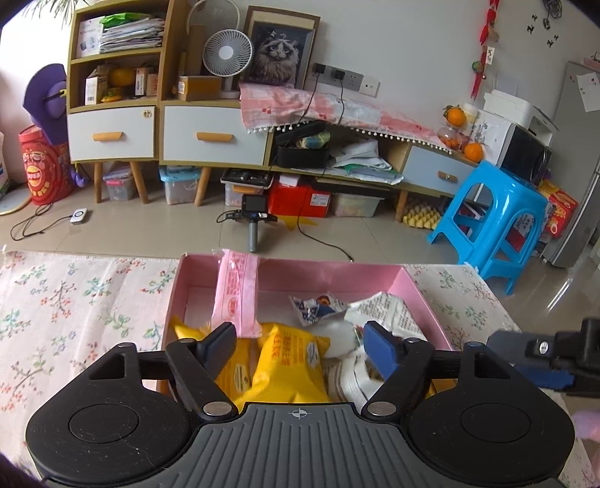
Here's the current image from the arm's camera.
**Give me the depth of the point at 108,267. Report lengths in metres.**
It's roughly 0.280m from the lens.

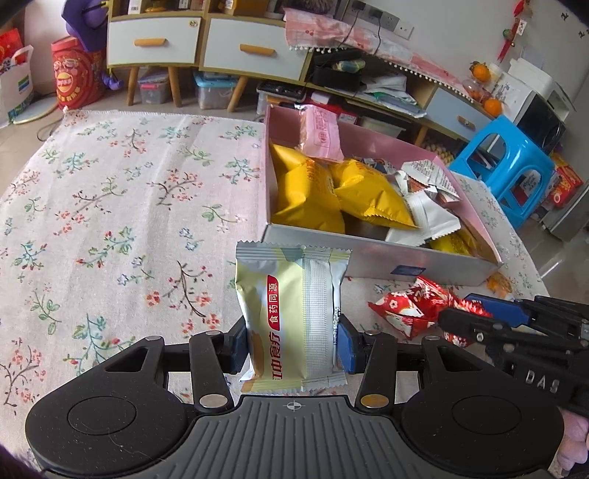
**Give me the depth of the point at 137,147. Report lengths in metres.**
It's roughly 0.257m from the lens.

